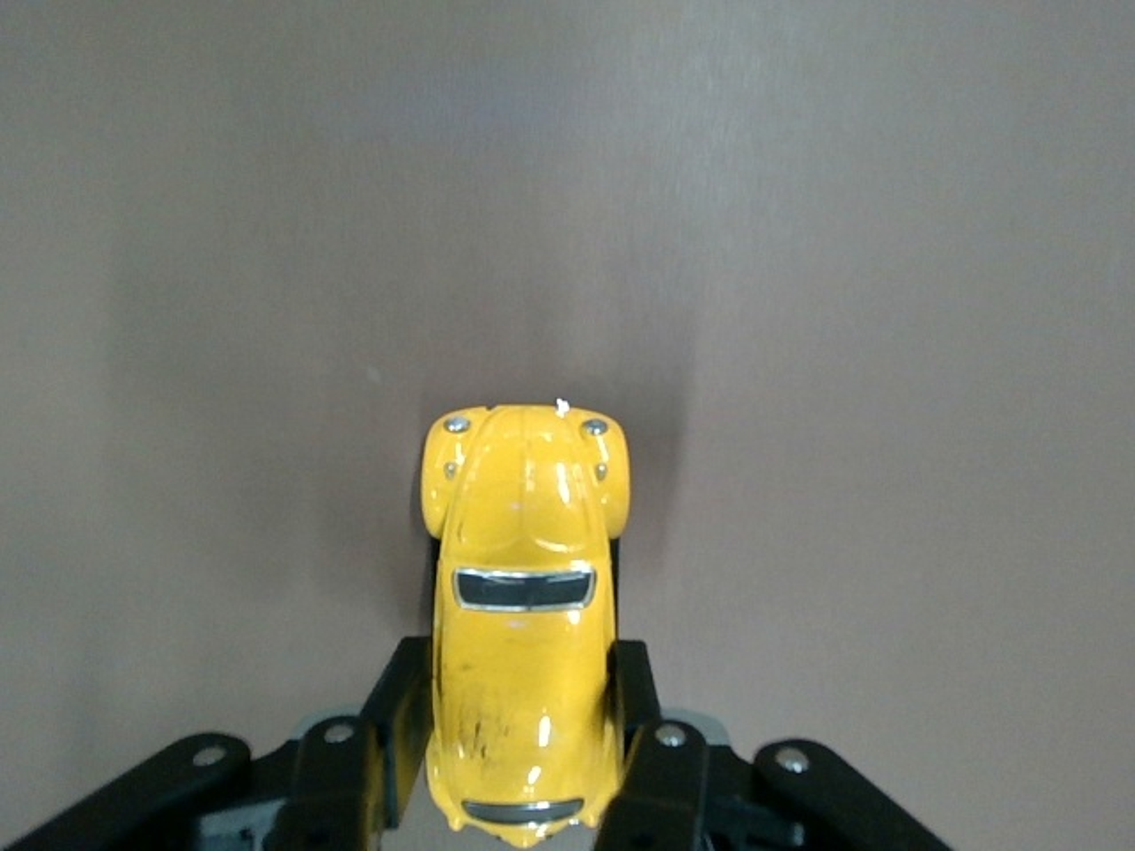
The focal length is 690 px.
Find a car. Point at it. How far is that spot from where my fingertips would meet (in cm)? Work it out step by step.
Where the fingertips would meet: pixel (526, 678), depth ≈ 16.4 cm
Car: pixel (524, 605), depth ≈ 13.7 cm
Forward = object depth − fingertip depth = 13.7 − 16.4 = -2.7 cm
Right of the fingertips ≈ 0.1 cm
Down from the fingertips ≈ -2.4 cm
Distance = √(forward² + right² + down²) = √((-2.7)² + 0.1² + (-2.4)²) = 3.6 cm
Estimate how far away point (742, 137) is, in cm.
16.9
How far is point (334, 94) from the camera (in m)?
0.162
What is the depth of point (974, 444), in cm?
17.9
